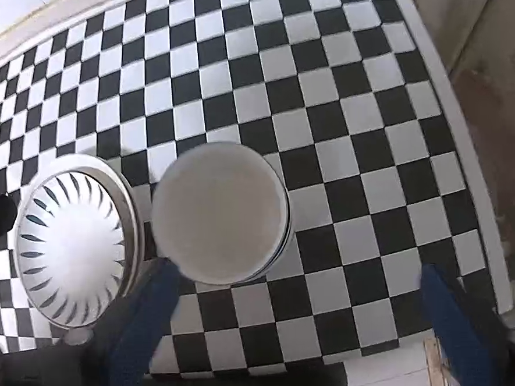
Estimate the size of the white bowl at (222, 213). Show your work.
Real size ≈ 10.5 cm
Edge pixels: (221, 142), (221, 285)
Size in the image = 285 - 142 = 143 px
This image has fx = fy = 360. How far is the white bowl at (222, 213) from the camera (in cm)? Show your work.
Distance from the camera = focal length · real size / size in the image = 360 · 10.5 / 143 = 26.4 cm
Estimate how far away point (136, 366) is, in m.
0.077
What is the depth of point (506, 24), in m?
0.348
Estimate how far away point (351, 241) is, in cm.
32.7
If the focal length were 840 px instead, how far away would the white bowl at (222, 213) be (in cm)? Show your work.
Distance from the camera = focal length · real size / size in the image = 840 · 10.5 / 143 = 61.7 cm
